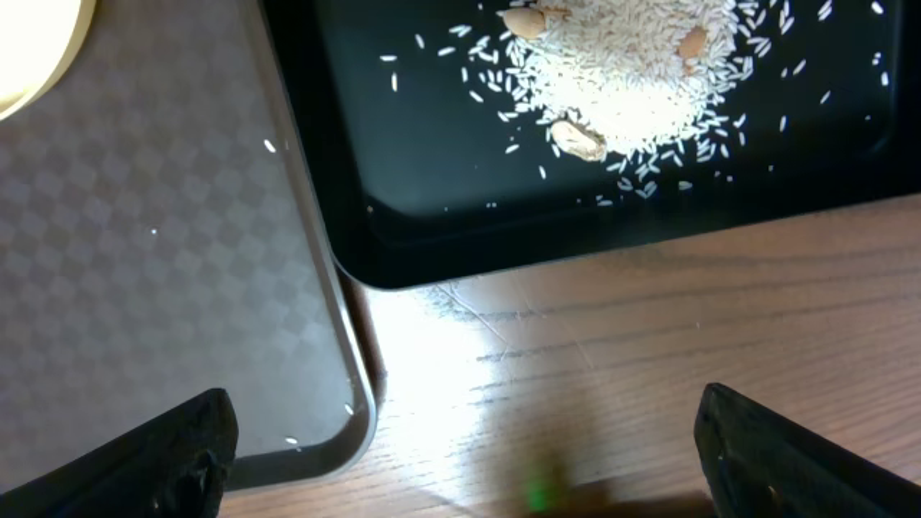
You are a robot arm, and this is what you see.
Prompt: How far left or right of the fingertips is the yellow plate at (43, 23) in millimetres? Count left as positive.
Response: +185

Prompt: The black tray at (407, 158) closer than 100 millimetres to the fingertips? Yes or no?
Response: no

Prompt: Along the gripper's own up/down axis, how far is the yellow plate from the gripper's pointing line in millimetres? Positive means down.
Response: -80

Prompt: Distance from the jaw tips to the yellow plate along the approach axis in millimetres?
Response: 158

